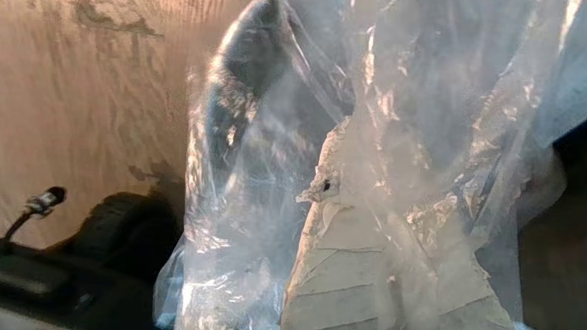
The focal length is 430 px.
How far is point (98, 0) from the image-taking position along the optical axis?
56.8 centimetres

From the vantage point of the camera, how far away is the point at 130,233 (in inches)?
23.74

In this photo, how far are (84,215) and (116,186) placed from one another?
11.9 cm

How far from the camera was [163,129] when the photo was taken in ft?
2.026

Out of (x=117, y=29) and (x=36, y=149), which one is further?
(x=36, y=149)

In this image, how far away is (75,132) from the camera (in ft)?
2.282

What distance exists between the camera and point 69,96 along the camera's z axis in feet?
2.186

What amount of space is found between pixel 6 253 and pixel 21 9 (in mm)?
334

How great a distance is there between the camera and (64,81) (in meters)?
0.656

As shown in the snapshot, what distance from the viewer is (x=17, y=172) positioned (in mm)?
807

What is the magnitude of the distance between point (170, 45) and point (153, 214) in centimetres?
24.2

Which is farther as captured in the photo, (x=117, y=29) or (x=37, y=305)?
(x=117, y=29)

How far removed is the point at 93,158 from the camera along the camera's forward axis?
707 mm

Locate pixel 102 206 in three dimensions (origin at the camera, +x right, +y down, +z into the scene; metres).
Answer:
(-0.257, 0.056, 0.610)

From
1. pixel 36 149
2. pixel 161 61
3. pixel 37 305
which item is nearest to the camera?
pixel 37 305

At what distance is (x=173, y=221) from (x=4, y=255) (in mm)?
211

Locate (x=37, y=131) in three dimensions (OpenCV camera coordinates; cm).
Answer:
(-41.0, -5.4, 73.3)
